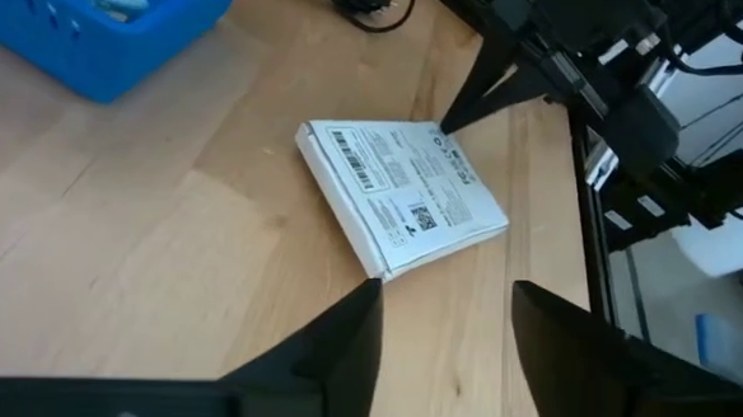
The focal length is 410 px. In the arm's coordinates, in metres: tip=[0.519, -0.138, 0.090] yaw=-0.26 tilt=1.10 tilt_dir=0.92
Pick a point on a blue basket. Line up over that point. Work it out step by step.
Blue basket: at (98, 52)
Where the gripper would land: (296, 374)
Error right in the picture ≈ -0.104 m
Error up in the picture ≈ 0.082 m
Picture right, in the arm's axes = (cos(yaw), sin(yaw)) = (cos(-0.26), sin(-0.26)) = (0.966, -0.257)
Picture up, in the arm's axes = (-sin(yaw), cos(yaw)) = (0.257, 0.966)
Move = error right * picture right + error up * picture up = -0.104 * (0.966, -0.257) + 0.082 * (0.257, 0.966) = (-0.079, 0.106) m
Target = tip + move = (0.519, -0.138) + (-0.079, 0.106) = (0.440, -0.032) m
Length of the move = sqrt((-0.079)^2 + 0.106^2) = 0.132 m
Lined up to begin with (within 0.02 m)? 0.132 >= 0.02, so no
